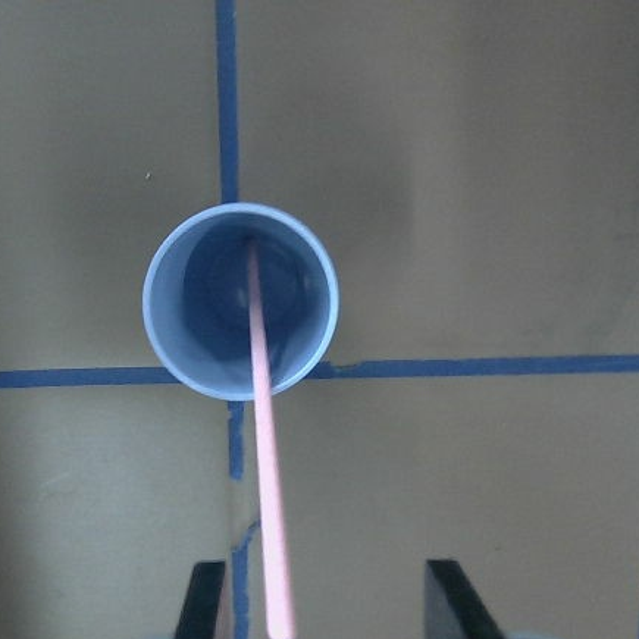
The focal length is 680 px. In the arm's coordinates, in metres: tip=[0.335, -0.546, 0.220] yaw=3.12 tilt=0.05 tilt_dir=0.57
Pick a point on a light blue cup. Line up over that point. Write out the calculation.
Light blue cup: at (194, 304)
Spot straight below the gripper: (313, 397)
Gap right in the image ≈ -0.060 m
Gap up in the image ≈ 0.057 m
Image right, in the arm's axes = (cos(yaw), sin(yaw)) = (cos(3.12), sin(3.12)) = (-1.000, 0.022)
Image up, in the arm's axes = (-sin(yaw), cos(yaw)) = (-0.022, -1.000)
Move = gap right × image right + gap up × image up = -0.060 × (-1.000, 0.022) + 0.057 × (-0.022, -1.000) = (0.059, -0.058) m
Target = tip + move = (0.335, -0.546) + (0.059, -0.058) = (0.394, -0.604) m
Length of the move = √(0.059² + (-0.058)²) = 0.083 m
Lined up before the move (within 0.02 m)? 0.083 ≥ 0.02, so no
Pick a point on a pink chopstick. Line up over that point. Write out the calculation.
Pink chopstick: at (279, 605)
Spot straight below the gripper: (313, 397)
Gap right in the image ≈ -0.013 m
Gap up in the image ≈ -0.022 m
Image right, in the arm's axes = (cos(yaw), sin(yaw)) = (cos(3.12), sin(3.12)) = (-1.000, 0.022)
Image up, in the arm's axes = (-sin(yaw), cos(yaw)) = (-0.022, -1.000)
Move = gap right × image right + gap up × image up = -0.013 × (-1.000, 0.022) + (-0.022) × (-0.022, -1.000) = (0.013, 0.022) m
Target = tip + move = (0.335, -0.546) + (0.013, 0.022) = (0.348, -0.524) m
Length of the move = √(0.013² + 0.022²) = 0.026 m
Lined up before the move (within 0.02 m)? 0.026 ≥ 0.02, so no
